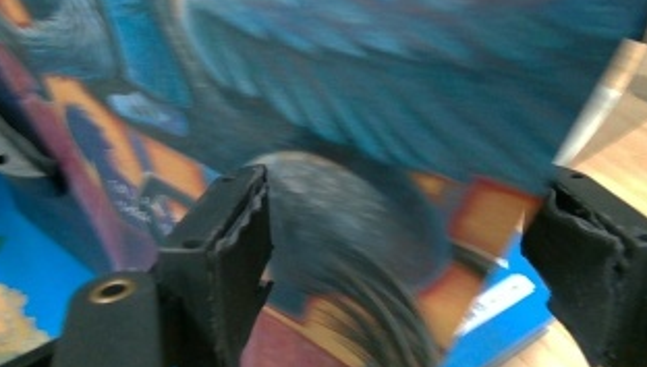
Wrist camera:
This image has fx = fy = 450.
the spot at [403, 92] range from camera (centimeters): 6.7
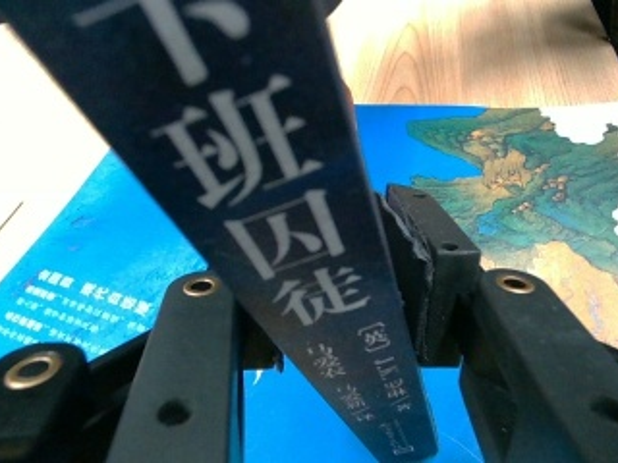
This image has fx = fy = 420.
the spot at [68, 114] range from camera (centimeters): 31.6
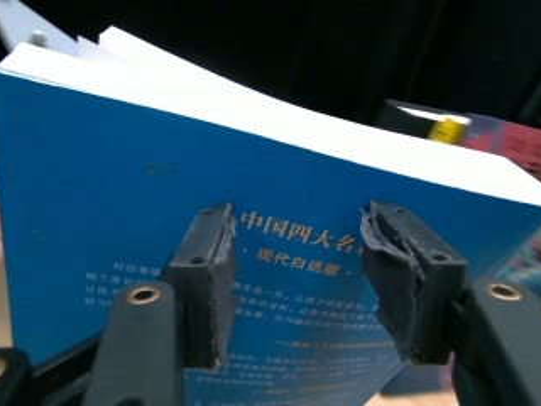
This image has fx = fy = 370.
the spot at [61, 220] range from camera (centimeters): 9.8
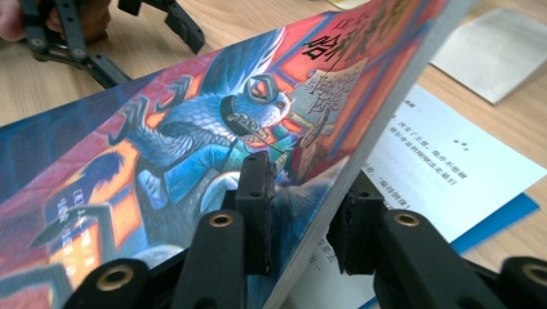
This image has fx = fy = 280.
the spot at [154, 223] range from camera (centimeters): 9.6
